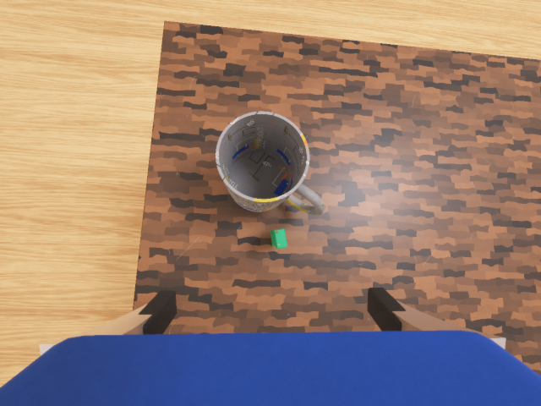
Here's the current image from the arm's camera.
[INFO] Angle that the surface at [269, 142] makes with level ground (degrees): 89
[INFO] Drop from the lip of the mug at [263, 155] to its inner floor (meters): 0.094
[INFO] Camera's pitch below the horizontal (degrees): 81
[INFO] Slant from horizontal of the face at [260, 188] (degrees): 0
